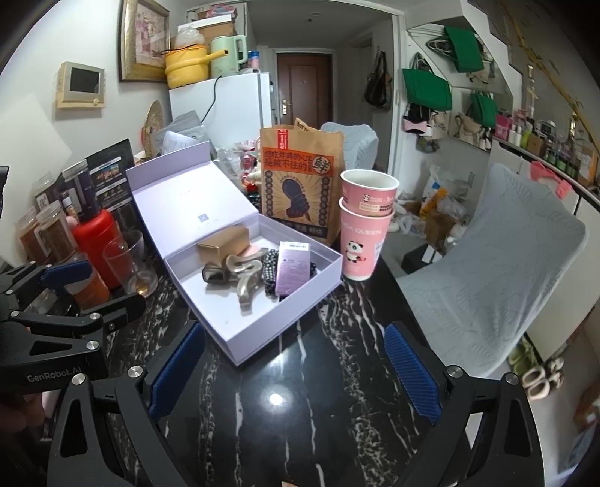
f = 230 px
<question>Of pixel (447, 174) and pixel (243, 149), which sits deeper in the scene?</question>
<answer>pixel (447, 174)</answer>
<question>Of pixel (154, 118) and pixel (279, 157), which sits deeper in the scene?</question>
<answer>pixel (154, 118)</answer>
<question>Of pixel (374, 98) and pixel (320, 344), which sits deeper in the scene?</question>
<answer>pixel (374, 98)</answer>
